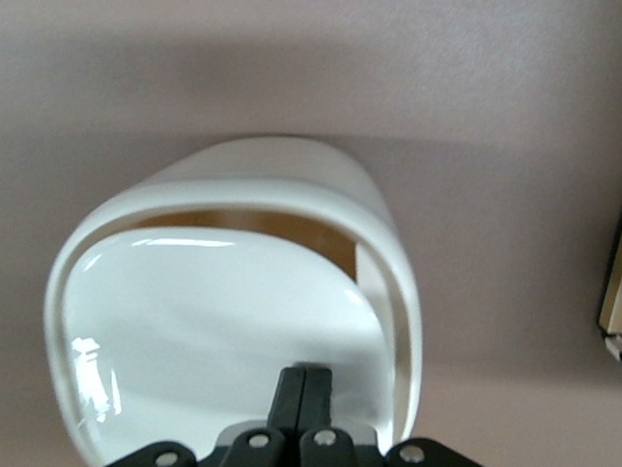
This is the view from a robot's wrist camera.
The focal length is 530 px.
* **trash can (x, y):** (236, 300)
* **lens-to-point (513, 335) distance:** 32.7 centimetres
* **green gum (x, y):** Green gum not found
